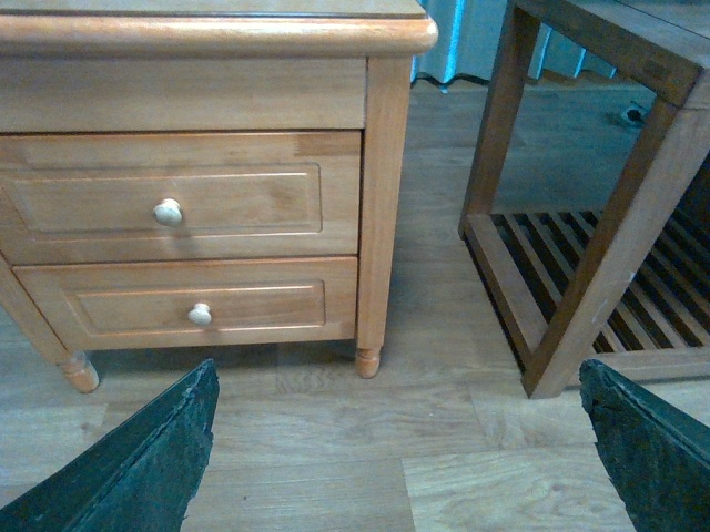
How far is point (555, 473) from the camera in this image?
0.576 metres

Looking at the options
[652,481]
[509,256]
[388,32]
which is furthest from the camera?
[509,256]

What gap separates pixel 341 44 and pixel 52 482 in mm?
337

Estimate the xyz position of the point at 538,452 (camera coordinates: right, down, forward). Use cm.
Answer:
(24.9, 24.7, 59.7)

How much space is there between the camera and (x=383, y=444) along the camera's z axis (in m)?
0.599

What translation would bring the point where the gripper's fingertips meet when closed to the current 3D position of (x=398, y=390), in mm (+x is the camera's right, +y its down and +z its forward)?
(57, 156, 561)

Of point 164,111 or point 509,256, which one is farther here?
point 509,256

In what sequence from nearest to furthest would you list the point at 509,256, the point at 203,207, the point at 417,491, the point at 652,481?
the point at 652,481 → the point at 203,207 → the point at 417,491 → the point at 509,256

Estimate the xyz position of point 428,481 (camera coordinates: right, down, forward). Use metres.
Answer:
(0.094, 0.270, 0.565)

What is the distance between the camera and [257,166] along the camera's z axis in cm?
40.8

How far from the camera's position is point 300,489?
0.554m

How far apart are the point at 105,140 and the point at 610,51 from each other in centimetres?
49.0

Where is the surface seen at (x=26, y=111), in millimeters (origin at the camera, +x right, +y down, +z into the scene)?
(-267, -130, 355)

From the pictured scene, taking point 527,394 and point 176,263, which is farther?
point 527,394

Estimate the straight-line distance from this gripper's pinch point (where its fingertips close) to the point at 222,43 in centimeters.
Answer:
31.3

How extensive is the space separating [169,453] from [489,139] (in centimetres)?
80.7

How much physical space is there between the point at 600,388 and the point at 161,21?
0.359 metres

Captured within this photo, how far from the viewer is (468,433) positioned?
2.016ft

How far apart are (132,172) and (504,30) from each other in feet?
1.926

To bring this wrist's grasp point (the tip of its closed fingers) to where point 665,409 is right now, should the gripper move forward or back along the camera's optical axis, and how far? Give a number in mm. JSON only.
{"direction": "back", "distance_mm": 21}

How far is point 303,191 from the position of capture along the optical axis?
1.410 ft

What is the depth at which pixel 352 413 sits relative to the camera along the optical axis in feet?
2.074

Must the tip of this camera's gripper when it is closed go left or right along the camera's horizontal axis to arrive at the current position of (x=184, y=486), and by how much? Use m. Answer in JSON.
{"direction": "left", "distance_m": 0.040}

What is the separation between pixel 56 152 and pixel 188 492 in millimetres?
402

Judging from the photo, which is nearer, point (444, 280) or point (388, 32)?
point (388, 32)

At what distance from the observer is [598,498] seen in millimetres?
555

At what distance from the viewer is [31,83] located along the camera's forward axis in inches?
13.40
